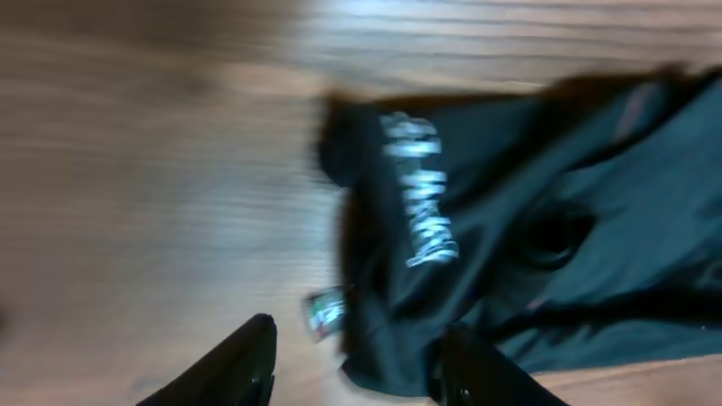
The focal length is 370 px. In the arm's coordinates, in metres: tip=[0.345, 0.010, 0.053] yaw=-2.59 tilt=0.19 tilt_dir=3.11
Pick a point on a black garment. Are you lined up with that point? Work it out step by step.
Black garment: at (575, 265)
Going straight down, the gripper lands at: (335, 206)
Error right in the image ~ 0.091 m
Error up in the image ~ -0.016 m
Image right, in the arm's axes = (cos(yaw), sin(yaw)) = (cos(-2.59), sin(-2.59)) = (-0.852, -0.524)
Image up, in the arm's axes = (-sin(yaw), cos(yaw)) = (0.524, -0.852)
Move = error right * image right + error up * image up = 0.091 * (-0.852, -0.524) + (-0.016) * (0.524, -0.852) = (-0.086, -0.034) m
Goal = tip + move = (0.345, 0.010) + (-0.086, -0.034) = (0.259, -0.024) m
Length of the move = sqrt((-0.086)**2 + (-0.034)**2) = 0.092 m
Lined up (within 0.02 m)? 0.092 >= 0.02, so no
